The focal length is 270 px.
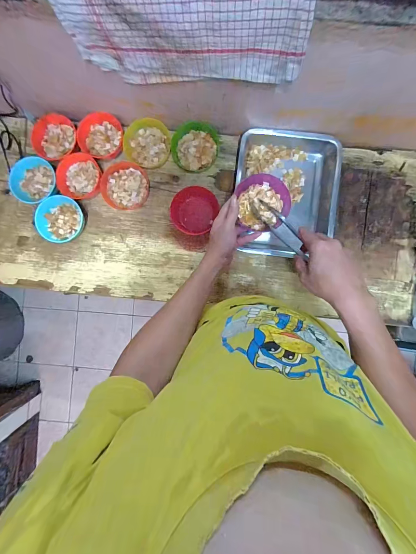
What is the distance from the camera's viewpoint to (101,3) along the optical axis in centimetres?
36.1

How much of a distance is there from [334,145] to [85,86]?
60.4cm

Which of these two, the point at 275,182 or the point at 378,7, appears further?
the point at 275,182

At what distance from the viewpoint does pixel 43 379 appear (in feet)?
4.856

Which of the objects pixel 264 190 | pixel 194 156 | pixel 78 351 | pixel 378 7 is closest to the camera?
pixel 378 7

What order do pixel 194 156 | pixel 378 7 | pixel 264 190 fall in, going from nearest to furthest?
1. pixel 378 7
2. pixel 264 190
3. pixel 194 156

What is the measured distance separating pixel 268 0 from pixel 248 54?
0.078 metres

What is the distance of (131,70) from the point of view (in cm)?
47.3

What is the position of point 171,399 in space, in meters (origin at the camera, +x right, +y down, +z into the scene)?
(-0.035, 0.120, 0.273)

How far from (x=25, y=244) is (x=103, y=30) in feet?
1.731

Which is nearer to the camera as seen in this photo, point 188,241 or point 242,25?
point 242,25

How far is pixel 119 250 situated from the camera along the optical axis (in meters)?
0.701

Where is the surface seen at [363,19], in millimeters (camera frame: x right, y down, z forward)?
(213, -353, 355)

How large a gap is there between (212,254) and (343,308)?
238 mm

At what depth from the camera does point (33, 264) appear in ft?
2.326

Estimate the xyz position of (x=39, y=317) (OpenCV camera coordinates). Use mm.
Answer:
(-896, 212, 1464)

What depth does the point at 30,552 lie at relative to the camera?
18.0cm

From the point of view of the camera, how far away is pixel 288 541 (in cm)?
15.2

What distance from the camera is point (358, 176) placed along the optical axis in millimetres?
671

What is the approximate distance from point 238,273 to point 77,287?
41.9 centimetres

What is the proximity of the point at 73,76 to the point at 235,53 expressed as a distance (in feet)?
1.335

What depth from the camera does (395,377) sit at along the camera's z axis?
354 millimetres
